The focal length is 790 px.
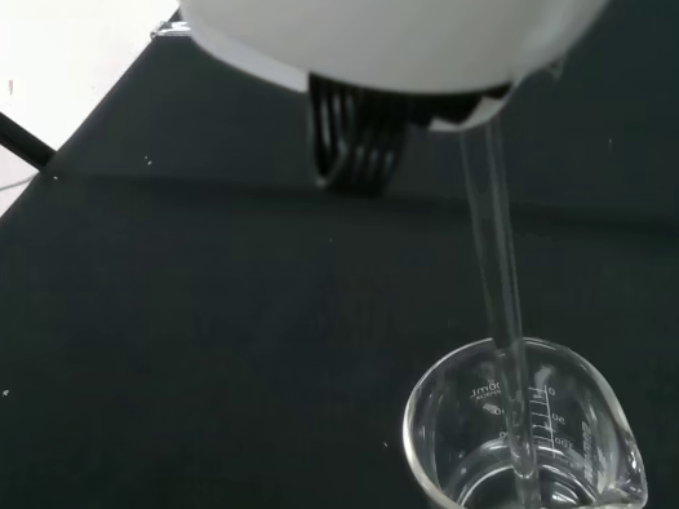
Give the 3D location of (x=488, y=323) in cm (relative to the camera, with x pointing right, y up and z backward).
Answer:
(7.4, -3.4, -39.4)

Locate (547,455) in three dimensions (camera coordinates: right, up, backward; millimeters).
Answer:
(81, -78, -313)

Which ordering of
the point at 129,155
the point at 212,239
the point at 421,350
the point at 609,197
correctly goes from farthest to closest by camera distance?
the point at 129,155
the point at 212,239
the point at 609,197
the point at 421,350

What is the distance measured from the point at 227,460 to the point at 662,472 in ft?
0.63

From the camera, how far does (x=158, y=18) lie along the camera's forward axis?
86.15 inches

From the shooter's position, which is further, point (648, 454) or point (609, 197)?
point (609, 197)

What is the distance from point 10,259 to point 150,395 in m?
0.17

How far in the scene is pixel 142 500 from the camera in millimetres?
375

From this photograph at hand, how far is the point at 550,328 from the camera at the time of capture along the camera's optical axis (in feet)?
1.27

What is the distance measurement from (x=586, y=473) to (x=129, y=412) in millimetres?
229

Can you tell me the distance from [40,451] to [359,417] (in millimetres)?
169

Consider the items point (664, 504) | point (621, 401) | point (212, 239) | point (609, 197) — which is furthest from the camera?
point (212, 239)

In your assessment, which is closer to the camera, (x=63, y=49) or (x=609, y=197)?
(x=609, y=197)

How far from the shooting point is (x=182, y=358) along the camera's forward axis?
427 millimetres

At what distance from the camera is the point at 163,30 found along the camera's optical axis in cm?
67.1

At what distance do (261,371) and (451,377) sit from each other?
15.8cm

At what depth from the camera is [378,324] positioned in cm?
41.1

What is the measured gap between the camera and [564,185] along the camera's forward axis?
0.45m

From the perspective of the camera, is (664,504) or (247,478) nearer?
(664,504)

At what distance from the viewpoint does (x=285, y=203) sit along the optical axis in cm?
49.1

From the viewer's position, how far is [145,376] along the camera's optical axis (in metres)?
0.42

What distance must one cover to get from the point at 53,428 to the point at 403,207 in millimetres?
228

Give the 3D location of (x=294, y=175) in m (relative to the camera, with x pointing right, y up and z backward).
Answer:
(-0.029, 0.051, -0.507)
